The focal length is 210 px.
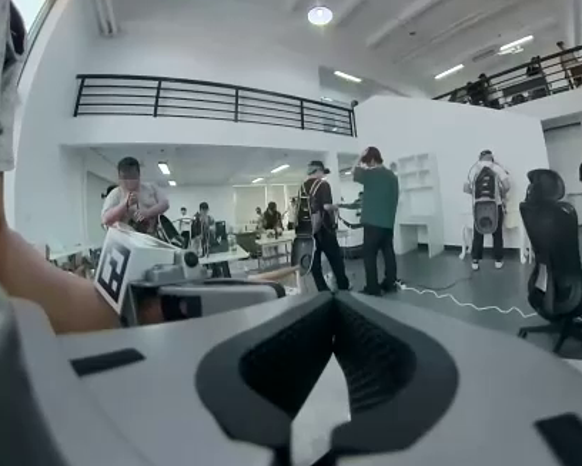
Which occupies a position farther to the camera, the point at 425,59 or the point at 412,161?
the point at 425,59

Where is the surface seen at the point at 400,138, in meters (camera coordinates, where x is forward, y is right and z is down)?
(4.027, 2.386, -2.052)

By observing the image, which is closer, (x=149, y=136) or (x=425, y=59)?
(x=149, y=136)

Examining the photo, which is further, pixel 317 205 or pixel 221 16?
pixel 221 16

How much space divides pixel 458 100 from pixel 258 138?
214.09 inches

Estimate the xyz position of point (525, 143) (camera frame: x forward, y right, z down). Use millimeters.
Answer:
(1869, 3526, -1209)

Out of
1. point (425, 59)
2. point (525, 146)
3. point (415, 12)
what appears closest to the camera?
point (525, 146)

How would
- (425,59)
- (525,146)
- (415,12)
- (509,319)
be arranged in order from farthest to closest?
(425,59) > (415,12) > (525,146) > (509,319)

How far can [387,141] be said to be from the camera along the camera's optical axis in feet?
14.309

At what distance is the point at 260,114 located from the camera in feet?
14.480

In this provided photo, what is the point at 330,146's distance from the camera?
5.092 metres

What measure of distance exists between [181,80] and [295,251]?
13.746 feet

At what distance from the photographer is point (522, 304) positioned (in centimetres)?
133.8

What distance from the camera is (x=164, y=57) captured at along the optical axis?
3.493 metres

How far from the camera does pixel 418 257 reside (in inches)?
144.52

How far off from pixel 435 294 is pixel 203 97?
17.445ft

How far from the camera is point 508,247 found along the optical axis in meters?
2.510

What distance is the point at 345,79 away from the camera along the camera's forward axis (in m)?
5.636

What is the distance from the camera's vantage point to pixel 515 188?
223.0cm

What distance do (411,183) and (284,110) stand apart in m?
3.423

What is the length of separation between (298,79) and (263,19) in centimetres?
198.6

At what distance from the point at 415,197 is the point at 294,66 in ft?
15.002

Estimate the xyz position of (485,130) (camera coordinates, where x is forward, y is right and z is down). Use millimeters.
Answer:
(2405, 3247, -1625)
